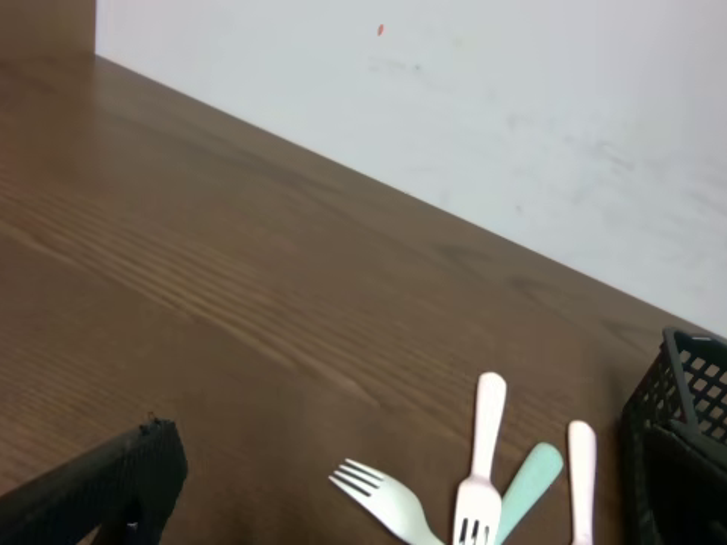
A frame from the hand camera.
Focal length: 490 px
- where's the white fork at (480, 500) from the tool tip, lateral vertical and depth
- Shift 4.5 cm to the right, 18.5 cm down and 13.8 cm forward.
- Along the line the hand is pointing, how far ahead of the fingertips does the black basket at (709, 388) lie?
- 23.1 cm from the fingertips.
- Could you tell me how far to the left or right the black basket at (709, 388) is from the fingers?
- Roughly 23.4 cm to the right.
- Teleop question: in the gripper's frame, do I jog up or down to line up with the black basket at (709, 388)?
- In the end effector's frame, pointing straight at the black basket at (709, 388) requires the gripper to move down.
